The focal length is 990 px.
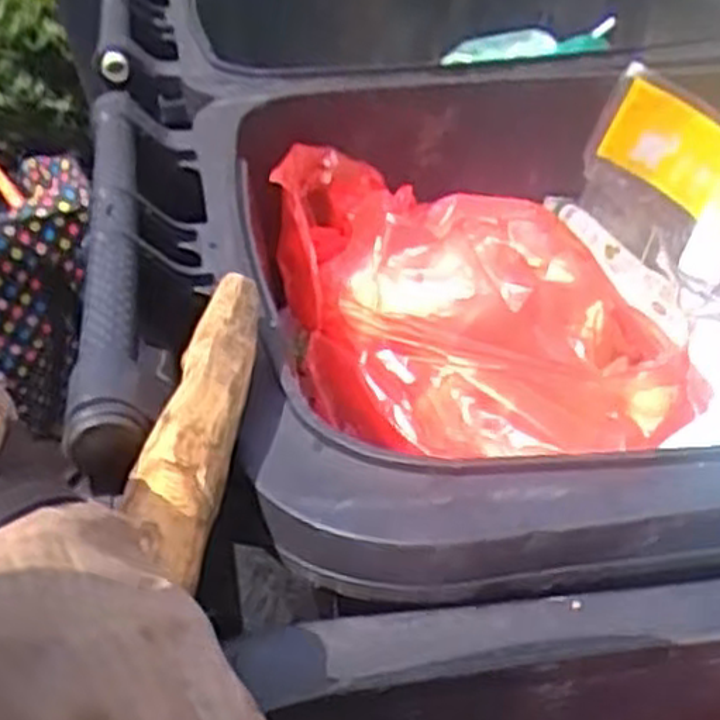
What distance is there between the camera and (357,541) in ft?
1.299

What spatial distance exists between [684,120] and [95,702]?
69.2 centimetres

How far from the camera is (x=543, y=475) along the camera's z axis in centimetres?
41.7

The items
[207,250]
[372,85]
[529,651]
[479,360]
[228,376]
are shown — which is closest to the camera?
[529,651]

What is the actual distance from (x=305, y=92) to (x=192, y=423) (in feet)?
1.533

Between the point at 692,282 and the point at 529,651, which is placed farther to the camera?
the point at 692,282

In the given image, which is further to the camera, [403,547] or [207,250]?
[207,250]

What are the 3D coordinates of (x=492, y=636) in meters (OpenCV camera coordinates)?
(0.051, 0.108, 0.377)

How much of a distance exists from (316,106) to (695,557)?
491mm

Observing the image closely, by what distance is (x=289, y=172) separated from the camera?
0.721 metres

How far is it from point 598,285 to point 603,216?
0.619 ft

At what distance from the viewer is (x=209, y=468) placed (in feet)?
1.303

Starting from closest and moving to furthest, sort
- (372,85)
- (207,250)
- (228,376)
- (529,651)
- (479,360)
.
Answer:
(529,651), (228,376), (207,250), (479,360), (372,85)

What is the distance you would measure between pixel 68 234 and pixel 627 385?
1.213 meters

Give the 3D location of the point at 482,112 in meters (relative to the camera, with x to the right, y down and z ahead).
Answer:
(0.098, -0.196, 0.802)

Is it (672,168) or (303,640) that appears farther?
(672,168)

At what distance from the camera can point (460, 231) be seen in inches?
26.73

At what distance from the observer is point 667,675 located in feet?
1.208

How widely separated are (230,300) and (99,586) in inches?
8.51

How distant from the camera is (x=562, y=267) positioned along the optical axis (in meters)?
0.710

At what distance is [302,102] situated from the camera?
77.4cm

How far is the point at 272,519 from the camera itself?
41.3 cm

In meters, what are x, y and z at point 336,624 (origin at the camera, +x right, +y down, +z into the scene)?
(-0.010, 0.106, 0.391)
